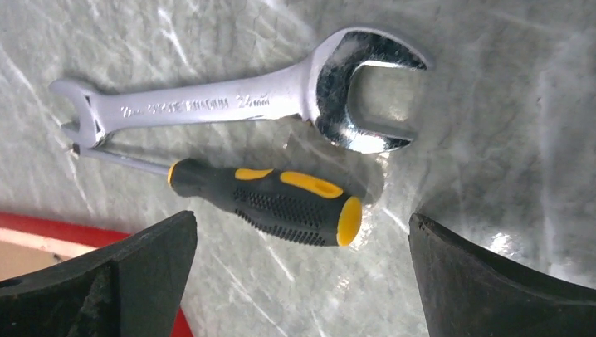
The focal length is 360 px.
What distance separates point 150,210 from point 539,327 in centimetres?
22.9

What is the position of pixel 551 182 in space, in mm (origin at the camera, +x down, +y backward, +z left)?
(5, -120, -88)

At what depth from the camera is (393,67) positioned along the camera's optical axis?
12.9 centimetres

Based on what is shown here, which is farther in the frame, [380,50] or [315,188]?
[315,188]

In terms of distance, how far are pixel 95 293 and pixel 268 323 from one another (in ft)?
0.558

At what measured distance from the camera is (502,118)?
0.119m

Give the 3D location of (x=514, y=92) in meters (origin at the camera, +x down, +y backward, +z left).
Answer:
(-0.025, -0.114, -0.071)

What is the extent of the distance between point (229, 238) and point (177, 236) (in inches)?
3.46

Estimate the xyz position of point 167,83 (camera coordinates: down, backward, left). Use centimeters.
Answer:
(-4.3, -18.7, 6.6)

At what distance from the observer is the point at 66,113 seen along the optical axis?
241mm

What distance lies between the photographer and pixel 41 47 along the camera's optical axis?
22.3 cm

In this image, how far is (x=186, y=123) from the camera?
0.183 metres

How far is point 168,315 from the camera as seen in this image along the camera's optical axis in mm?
123

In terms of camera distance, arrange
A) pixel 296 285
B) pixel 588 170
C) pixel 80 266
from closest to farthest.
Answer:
pixel 80 266 → pixel 588 170 → pixel 296 285

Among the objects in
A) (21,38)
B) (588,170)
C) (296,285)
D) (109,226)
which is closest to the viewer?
(588,170)

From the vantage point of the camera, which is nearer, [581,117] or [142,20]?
[581,117]

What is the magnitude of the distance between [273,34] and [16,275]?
43.6 centimetres

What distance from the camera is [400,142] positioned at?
0.133 m

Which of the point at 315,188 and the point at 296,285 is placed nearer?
the point at 315,188

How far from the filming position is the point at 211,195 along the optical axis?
174 mm

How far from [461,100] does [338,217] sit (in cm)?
6.1

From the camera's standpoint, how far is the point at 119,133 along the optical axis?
0.222 metres

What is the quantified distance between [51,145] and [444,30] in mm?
274
